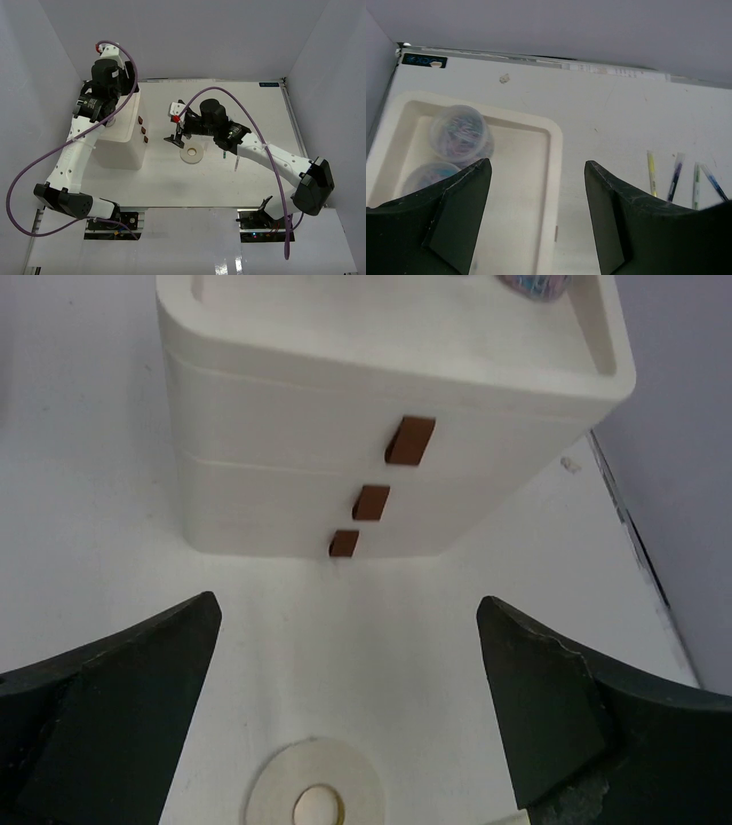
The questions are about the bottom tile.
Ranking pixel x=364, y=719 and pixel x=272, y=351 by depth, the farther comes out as pixel x=364, y=719.
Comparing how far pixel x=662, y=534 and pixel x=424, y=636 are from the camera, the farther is pixel x=662, y=534.
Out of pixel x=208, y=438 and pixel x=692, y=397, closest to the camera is pixel x=208, y=438.
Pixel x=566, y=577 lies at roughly 0.53 meters from the camera.
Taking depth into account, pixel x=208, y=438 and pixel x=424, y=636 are 0.28 meters apart.
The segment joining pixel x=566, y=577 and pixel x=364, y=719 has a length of 0.30 meters.
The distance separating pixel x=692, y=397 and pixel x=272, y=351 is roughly 0.56 meters.
